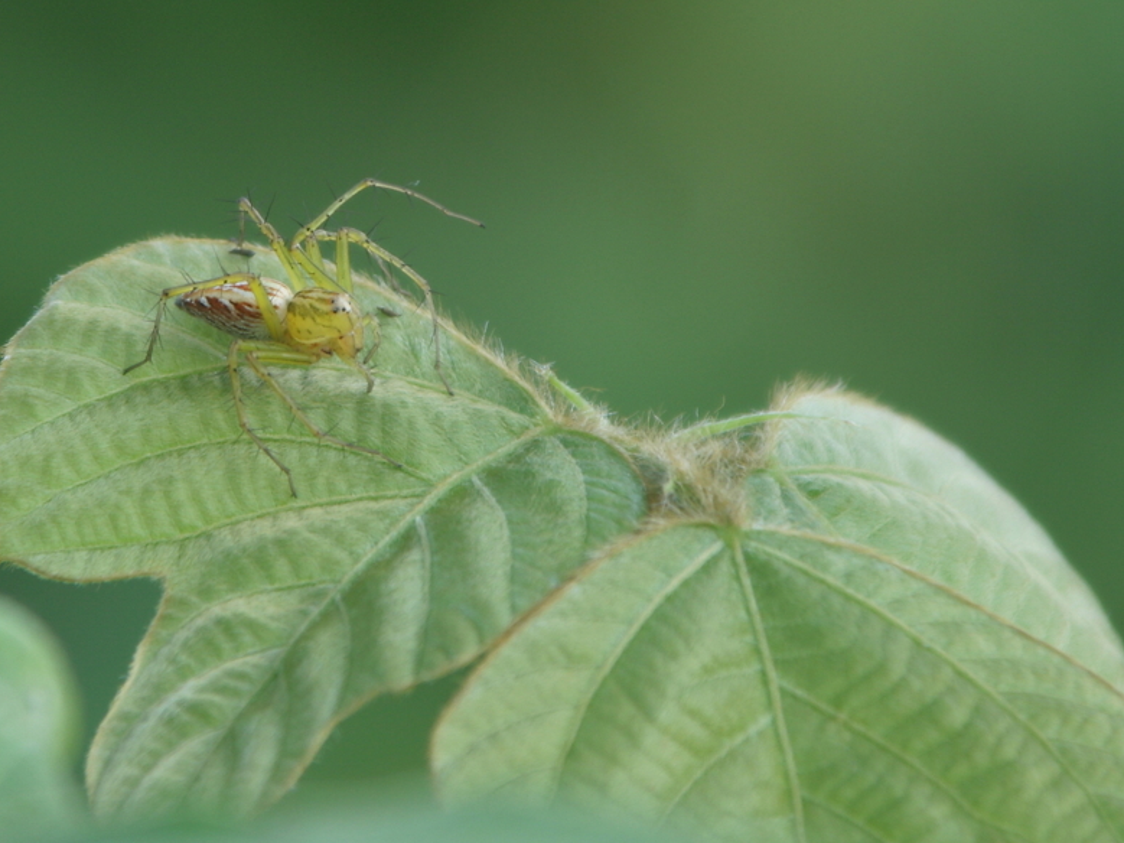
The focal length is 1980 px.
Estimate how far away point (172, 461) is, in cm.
9.0
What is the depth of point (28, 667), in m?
0.091
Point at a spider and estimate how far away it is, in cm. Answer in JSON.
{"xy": [297, 309], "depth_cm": 9.9}
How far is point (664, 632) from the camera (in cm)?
8.2
